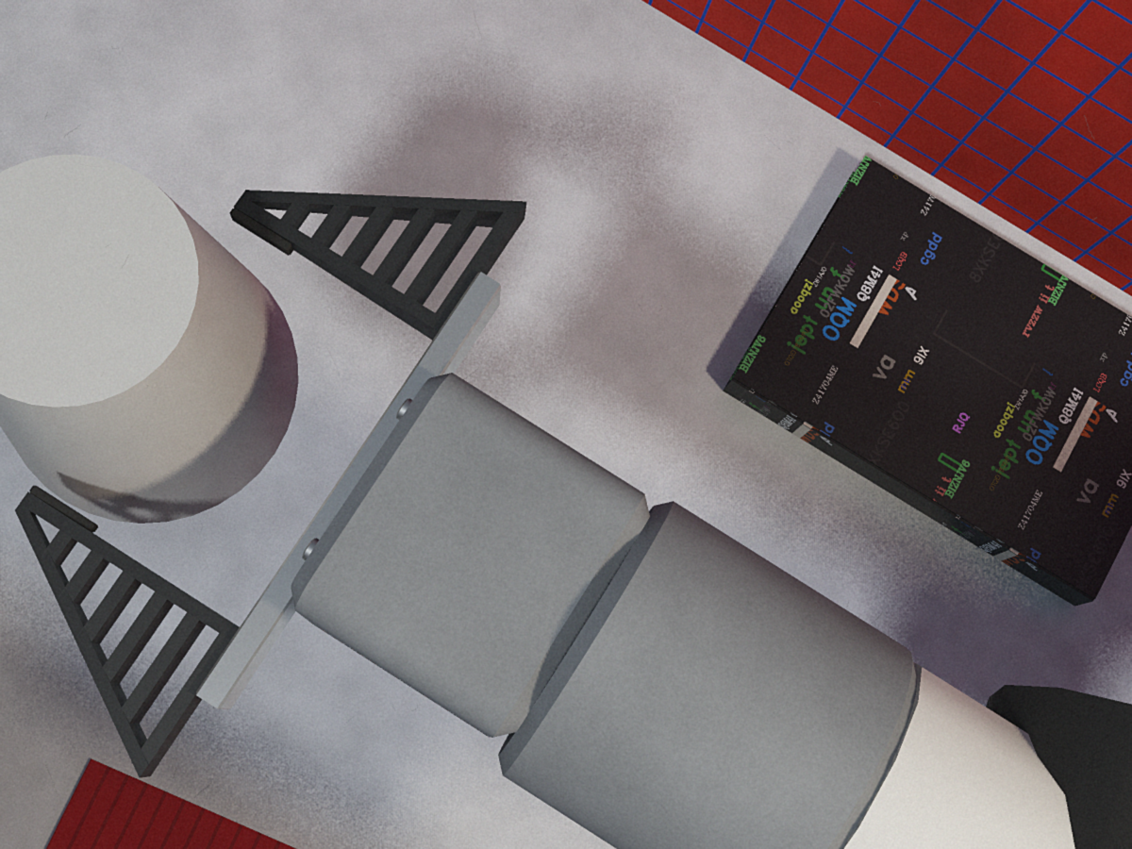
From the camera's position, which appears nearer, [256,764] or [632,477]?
[256,764]

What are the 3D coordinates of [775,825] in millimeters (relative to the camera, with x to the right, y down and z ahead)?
(40, 76, 293)

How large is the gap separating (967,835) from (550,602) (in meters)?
0.091

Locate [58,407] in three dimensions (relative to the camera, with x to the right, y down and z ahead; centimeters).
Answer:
(-9.5, -0.3, 28.9)

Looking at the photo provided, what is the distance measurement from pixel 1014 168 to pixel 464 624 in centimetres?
44.5

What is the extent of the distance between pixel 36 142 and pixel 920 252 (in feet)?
1.257

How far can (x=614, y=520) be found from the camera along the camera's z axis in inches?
12.07

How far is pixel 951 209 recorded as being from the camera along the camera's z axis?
67.9 centimetres

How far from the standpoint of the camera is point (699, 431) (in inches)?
26.09

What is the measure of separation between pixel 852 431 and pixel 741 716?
0.371 m

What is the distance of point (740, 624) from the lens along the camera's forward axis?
301mm

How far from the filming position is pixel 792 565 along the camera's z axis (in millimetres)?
654

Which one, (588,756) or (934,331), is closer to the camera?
(588,756)

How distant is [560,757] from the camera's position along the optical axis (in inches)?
11.84

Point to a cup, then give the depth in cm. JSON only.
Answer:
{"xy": [133, 345], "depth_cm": 29.2}

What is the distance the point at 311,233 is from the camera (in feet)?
2.174

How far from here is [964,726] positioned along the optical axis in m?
0.307
